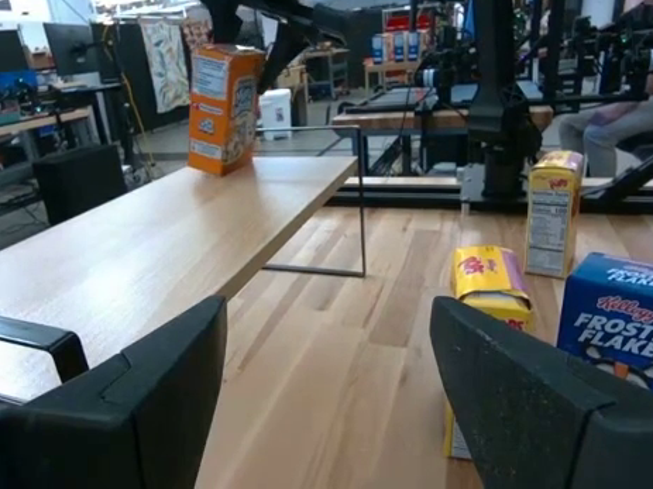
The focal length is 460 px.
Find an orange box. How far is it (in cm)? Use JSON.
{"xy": [226, 64], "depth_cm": 42.6}
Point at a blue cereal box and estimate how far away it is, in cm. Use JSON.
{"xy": [646, 312], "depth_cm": 24.7}
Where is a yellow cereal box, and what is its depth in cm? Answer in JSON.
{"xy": [485, 276], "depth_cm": 26.8}
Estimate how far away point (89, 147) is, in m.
3.381
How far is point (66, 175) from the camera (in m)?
3.095
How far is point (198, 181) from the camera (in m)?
0.467
